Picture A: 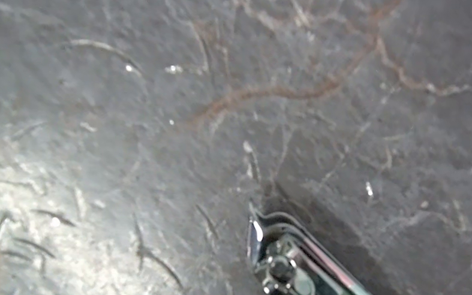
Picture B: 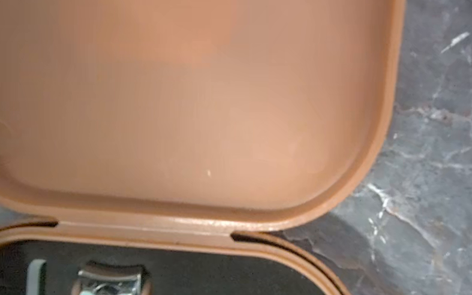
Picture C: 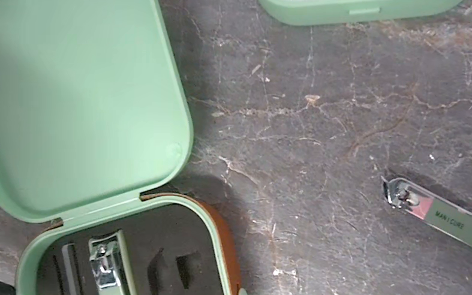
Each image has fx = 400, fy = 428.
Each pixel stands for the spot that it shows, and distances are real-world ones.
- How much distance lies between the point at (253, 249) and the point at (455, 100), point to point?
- around 11.5 centimeters
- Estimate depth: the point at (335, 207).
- around 18.9 centimeters
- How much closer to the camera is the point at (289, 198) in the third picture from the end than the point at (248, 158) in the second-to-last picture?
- 2.5 centimeters
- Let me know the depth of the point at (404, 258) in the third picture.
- around 17.5 centimeters
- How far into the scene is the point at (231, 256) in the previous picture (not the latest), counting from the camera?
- around 10.4 centimeters
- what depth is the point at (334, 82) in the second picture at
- around 11.2 centimeters
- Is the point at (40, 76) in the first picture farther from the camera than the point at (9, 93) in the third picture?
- no
